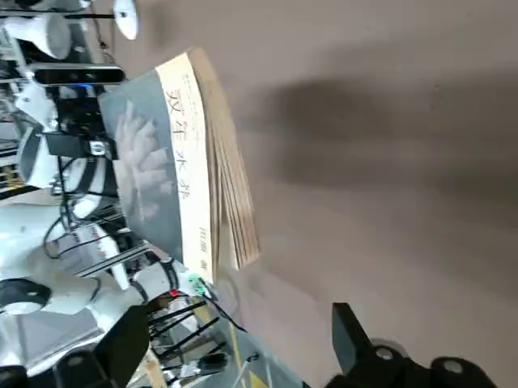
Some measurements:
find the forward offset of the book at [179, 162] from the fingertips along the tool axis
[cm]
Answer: 13.1cm
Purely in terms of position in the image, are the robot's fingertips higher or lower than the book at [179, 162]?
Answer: lower
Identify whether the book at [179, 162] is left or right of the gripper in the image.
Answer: left
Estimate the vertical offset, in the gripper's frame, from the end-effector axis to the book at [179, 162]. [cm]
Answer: up by 7.0cm
